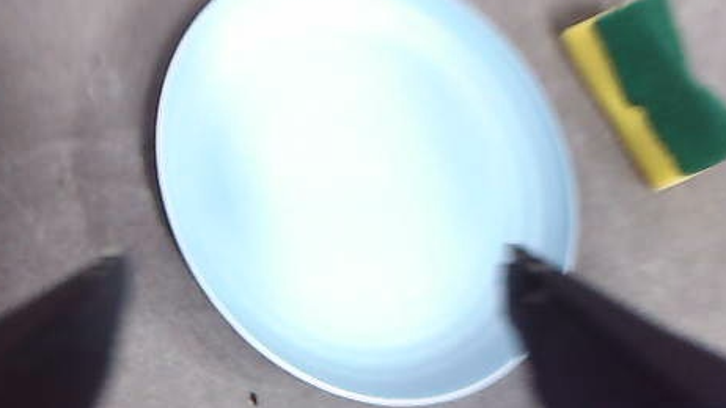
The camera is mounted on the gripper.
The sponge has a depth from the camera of forty centimetres.
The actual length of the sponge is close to ten centimetres.
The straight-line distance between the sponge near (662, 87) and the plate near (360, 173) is nineteen centimetres.
